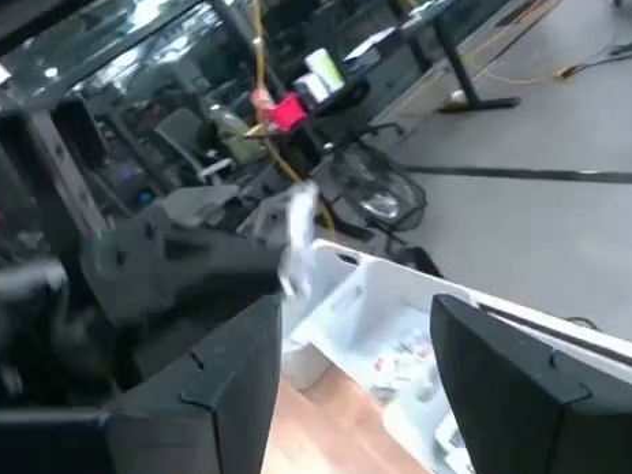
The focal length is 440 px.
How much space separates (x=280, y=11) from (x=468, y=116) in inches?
71.88

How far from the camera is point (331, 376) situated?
0.57 meters

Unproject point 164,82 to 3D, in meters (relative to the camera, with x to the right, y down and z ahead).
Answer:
(-1.272, -1.296, 3.700)

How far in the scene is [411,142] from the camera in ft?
10.90

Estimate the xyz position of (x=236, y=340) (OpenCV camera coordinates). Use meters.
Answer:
(-0.014, 0.018, 0.079)

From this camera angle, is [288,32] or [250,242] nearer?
[250,242]

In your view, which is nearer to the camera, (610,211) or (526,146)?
(610,211)

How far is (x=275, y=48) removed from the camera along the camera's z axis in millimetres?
3572

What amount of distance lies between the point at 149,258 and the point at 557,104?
113.33 inches

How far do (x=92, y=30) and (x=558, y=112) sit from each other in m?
3.42

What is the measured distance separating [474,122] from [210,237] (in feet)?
10.24

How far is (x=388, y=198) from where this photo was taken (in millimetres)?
2213

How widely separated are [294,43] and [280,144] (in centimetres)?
142.8

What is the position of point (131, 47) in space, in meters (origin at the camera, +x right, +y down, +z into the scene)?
(-1.491, -1.535, 3.556)

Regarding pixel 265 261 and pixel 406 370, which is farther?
pixel 406 370

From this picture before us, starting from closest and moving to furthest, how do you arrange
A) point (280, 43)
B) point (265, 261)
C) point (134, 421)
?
point (134, 421), point (265, 261), point (280, 43)

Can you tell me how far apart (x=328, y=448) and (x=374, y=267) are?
0.729 ft

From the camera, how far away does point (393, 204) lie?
221.6 centimetres

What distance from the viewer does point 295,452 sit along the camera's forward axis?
19.86 inches

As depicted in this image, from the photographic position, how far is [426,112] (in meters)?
3.59

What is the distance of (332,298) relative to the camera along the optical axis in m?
0.57

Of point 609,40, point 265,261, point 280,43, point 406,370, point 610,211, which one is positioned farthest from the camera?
point 280,43

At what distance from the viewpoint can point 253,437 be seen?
7.8cm
